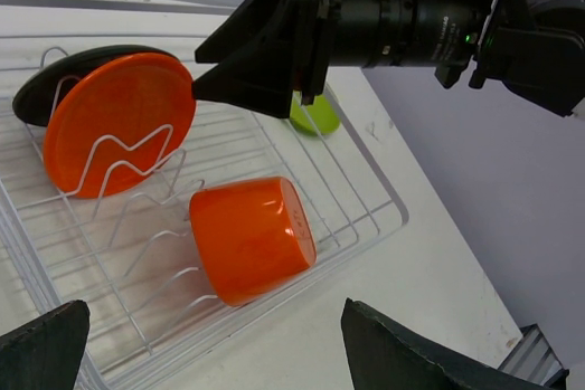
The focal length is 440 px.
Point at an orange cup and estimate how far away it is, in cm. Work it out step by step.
Location: (251, 226)
Opposite edges: (235, 183), (271, 290)
Size in the image = sqrt((271 - 235)**2 + (290 - 183)**2) = 113 px
Real size ~ 9.5 cm
Depth = focal length * real size / size in the image = 440 * 9.5 / 113 = 37.0 cm
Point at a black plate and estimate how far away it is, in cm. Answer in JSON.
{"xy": [34, 97], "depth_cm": 34.1}
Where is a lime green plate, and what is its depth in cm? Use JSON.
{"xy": [324, 119], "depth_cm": 68.5}
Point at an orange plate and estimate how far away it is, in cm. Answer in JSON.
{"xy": [139, 94], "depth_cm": 35.8}
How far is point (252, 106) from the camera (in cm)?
34.6
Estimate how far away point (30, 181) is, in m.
0.395
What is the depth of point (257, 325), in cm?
46.8
